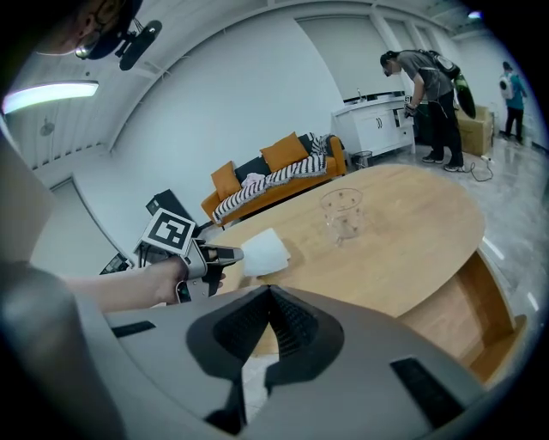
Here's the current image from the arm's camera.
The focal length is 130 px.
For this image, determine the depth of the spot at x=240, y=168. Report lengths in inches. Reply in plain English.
The range from the camera to the spot at x=240, y=168 is 70.4 inches.
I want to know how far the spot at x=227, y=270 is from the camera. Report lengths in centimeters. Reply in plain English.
The estimated depth of the spot at x=227, y=270 from the camera is 36.2 centimeters.
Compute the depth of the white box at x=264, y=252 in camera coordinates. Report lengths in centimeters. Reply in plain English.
The white box at x=264, y=252 has a depth from the camera of 29.1 centimeters.
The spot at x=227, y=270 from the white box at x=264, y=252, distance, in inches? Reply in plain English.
distance from the spot at x=227, y=270 to the white box at x=264, y=252 is roughly 6.0 inches
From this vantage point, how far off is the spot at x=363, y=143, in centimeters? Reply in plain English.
The estimated depth of the spot at x=363, y=143 from the camera is 116.5 centimeters.
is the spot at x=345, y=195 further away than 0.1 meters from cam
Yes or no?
Yes
